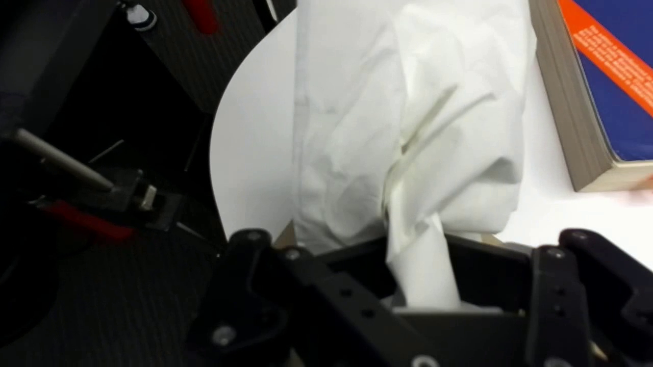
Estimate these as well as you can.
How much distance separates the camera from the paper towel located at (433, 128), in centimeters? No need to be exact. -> 13 cm.
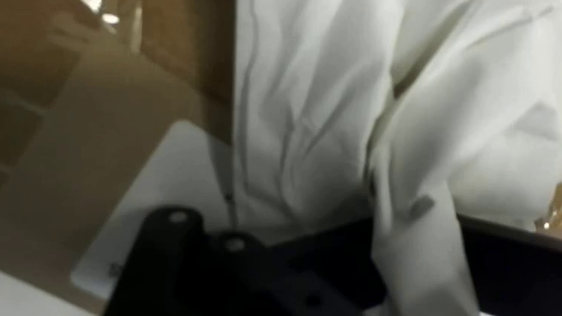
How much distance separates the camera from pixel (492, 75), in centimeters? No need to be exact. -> 12 cm.
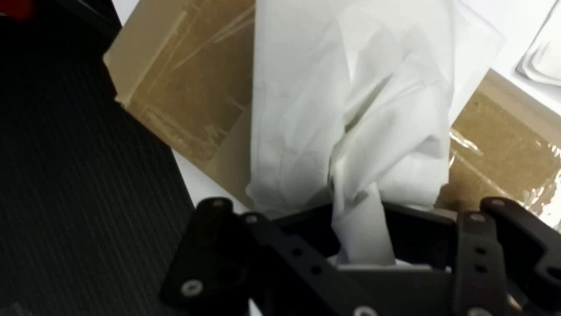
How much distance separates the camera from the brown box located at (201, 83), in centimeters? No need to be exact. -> 17 cm.
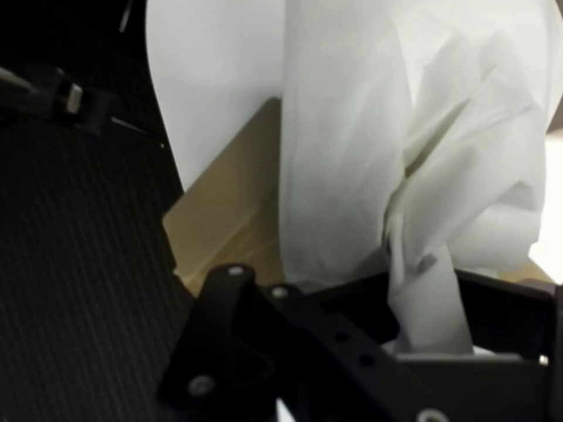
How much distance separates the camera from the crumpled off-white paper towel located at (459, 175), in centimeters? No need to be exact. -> 12 cm.
